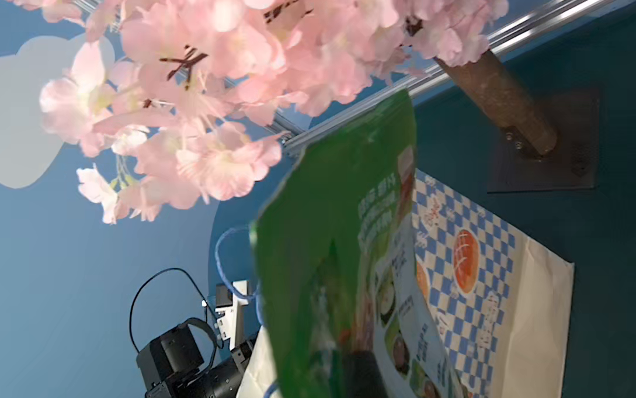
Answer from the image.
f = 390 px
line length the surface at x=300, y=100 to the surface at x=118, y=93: 10 cm
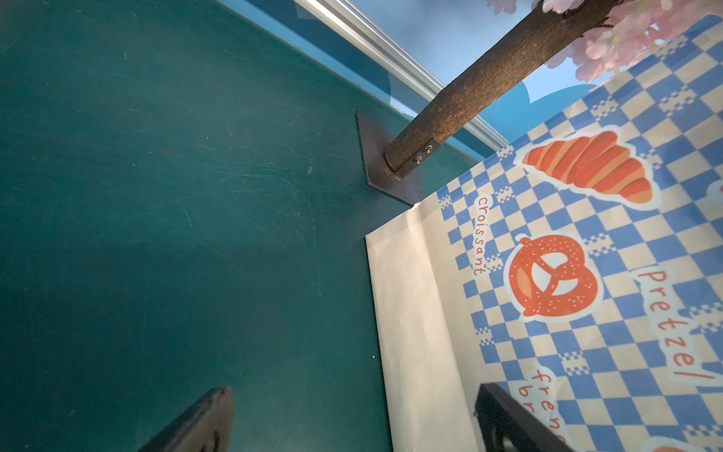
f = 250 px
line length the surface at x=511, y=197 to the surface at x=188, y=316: 24 cm
